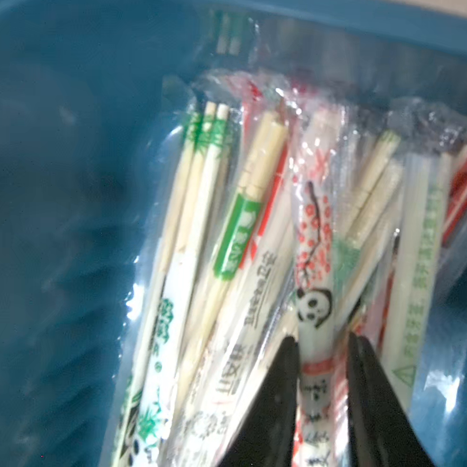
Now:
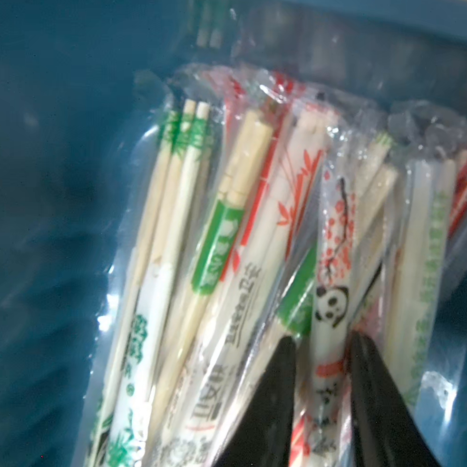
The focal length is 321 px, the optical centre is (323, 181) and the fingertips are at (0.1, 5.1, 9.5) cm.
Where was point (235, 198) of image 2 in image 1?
[253, 191]
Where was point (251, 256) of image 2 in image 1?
[268, 245]
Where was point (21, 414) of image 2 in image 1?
[59, 388]
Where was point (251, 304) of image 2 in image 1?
[268, 289]
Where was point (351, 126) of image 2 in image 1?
[359, 125]
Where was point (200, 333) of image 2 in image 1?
[221, 316]
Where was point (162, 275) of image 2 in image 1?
[186, 262]
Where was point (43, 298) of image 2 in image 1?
[78, 283]
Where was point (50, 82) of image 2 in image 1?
[92, 90]
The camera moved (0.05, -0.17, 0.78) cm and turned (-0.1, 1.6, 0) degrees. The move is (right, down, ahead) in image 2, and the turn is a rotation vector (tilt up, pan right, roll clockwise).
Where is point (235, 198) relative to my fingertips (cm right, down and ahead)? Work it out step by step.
Match in image 1: (253, 191)
Lens distortion: small
With the camera's turn undone = (253, 191) rotated by (0.1, -1.6, 0) degrees = (244, 191)
Disparity in x = 244 - 235 = 9 px, too small to triangulate
Estimated depth: about 9.4 cm
Right of the camera = (x - centre x) * depth / focal length = (235 - 323) * 9.4 / 321 = -2.6 cm
Down from the camera = (y - centre y) * depth / focal length = (198 - 181) * 9.4 / 321 = 0.5 cm
Offset = (right, down, depth) - fingertips = (-2.6, 0.5, 9.4) - (0.1, 5.1, 9.5) = (-2.7, -4.6, -0.1) cm
Would closing now pinch that exact spot? no
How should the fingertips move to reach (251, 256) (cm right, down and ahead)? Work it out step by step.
Match in image 1: (268, 245)
Lens distortion: small
With the camera's turn undone = (268, 245) rotated by (0.1, -1.6, 0) degrees = (259, 245)
Disparity in y = 245 - 256 = -11 px
Pixels from centre = 245 - 181 = 64 px
Depth = (focal length * move down - pixels from centre * move ahead) / disparity = (321 * (-0.17) - 64 * 0.78) / (-11) = (-54.57 - 49.92) / (-11) = -104.49 / (-11) = 9.5 cm
Right of the camera = (x - centre x) * depth / focal length = (251 - 323) * 9.5 / 321 = -2.1 cm
Down from the camera = (y - centre y) * depth / focal length = (256 - 181) * 9.5 / 321 = 2.2 cm
Offset = (right, down, depth) - fingertips = (-2.1, 2.2, 9.5) - (0.1, 5.1, 9.5) = (-2.2, -2.9, 0.0) cm
Would closing now pinch that exact spot? no
